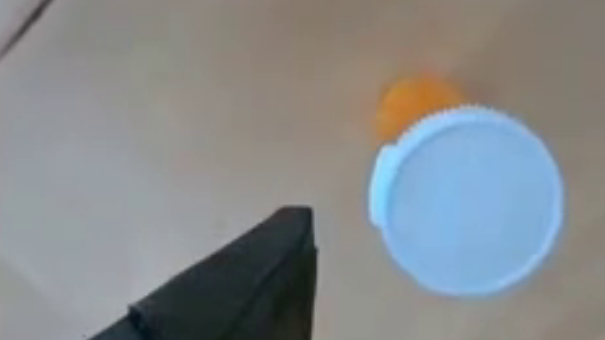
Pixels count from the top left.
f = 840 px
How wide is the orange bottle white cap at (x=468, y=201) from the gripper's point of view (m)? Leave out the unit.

0.027

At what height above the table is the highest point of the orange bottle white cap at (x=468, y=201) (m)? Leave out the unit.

0.058

